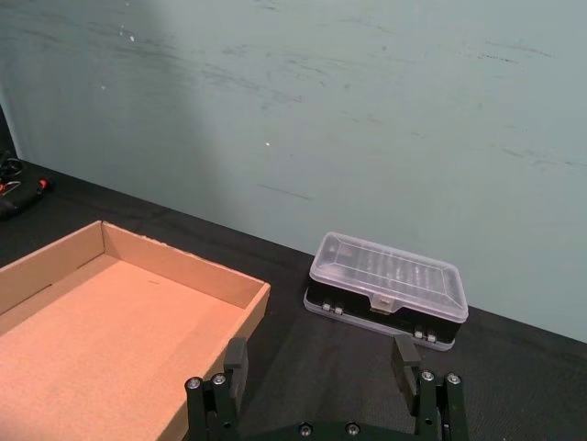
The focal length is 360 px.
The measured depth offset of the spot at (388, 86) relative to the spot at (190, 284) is nine inches.
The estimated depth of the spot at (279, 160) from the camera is twenty-eight inches.
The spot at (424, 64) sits twenty-two inches from the camera.
